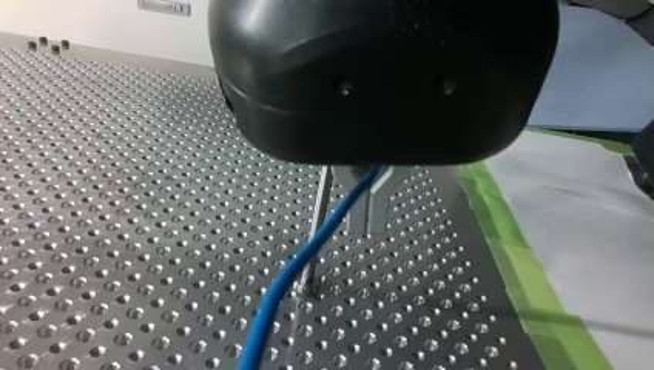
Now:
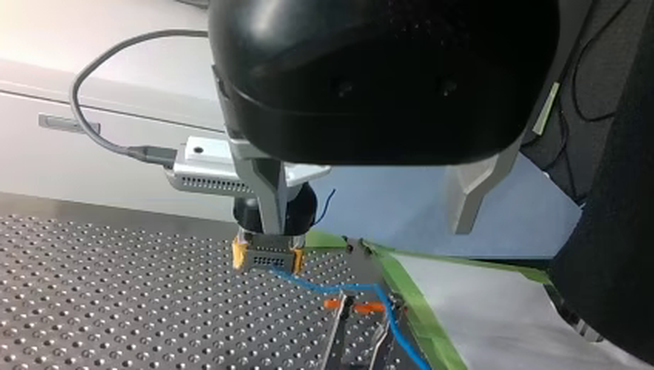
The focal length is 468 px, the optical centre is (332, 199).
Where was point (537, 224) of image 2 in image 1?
[633, 98]
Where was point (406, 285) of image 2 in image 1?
hidden
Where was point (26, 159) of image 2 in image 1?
[133, 41]
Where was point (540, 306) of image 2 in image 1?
[616, 173]
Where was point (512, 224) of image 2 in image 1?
[603, 97]
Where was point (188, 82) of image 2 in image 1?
out of view
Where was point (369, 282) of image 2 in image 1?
hidden
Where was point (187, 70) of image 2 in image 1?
out of view
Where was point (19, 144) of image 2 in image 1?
[125, 26]
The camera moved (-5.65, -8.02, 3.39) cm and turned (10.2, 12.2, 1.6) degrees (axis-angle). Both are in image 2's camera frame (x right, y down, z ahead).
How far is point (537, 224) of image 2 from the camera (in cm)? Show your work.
Match in image 1: (633, 98)
Lens distortion: small
With the camera's turn undone = (633, 98) rotated by (-10.2, -12.2, -1.6) degrees = (501, 183)
Parallax in y = 183 − 224 = -41 px
Pixels from centre = 183 − 199 = -16 px
Depth = (focal length × move down − pixels from centre × move ahead) / parallax = (468 × (-8.02) − (-16) × 3.39) / (-41) = (-3753.36 − (-54.24)) / (-41) = -3699.12 / (-41) = 90.2 cm
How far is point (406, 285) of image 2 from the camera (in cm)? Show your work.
Match in image 1: hidden, so can't triangulate
Depth ≈ 61.6 cm
